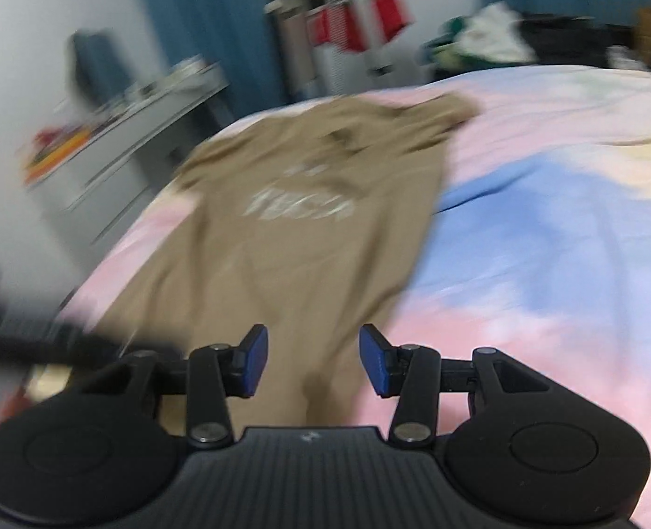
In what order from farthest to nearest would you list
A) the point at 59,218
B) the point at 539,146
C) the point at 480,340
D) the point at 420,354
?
the point at 59,218
the point at 539,146
the point at 480,340
the point at 420,354

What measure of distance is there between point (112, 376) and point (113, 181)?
54.47 inches

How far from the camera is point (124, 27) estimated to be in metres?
1.432

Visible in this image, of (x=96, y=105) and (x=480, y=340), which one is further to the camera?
(x=96, y=105)

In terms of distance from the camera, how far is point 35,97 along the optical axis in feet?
3.233

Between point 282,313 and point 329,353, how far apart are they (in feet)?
0.192

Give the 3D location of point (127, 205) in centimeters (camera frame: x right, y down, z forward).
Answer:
(-80.6, -23.4, 123.4)

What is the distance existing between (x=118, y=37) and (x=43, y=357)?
2.141 meters

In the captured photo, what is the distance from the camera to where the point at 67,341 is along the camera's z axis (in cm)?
12.4

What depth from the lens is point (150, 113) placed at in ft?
4.309

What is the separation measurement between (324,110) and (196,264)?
388 mm

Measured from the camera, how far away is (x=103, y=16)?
4.133 feet

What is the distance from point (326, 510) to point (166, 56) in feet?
7.802

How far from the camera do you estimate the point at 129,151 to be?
1226 millimetres

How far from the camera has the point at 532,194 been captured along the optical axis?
0.325 metres

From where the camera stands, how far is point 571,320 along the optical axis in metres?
0.210

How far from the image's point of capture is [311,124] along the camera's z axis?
22.61 inches

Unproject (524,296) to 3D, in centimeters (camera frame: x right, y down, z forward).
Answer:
(15.7, 2.6, 24.0)

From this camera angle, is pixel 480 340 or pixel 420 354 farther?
pixel 480 340

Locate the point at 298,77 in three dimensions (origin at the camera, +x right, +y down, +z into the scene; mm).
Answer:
(-92, -670, 1116)

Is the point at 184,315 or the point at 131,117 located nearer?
the point at 184,315

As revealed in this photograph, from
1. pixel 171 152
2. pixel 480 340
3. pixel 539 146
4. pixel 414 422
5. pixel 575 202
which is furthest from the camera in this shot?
pixel 171 152

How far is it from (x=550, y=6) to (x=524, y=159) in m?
1.485
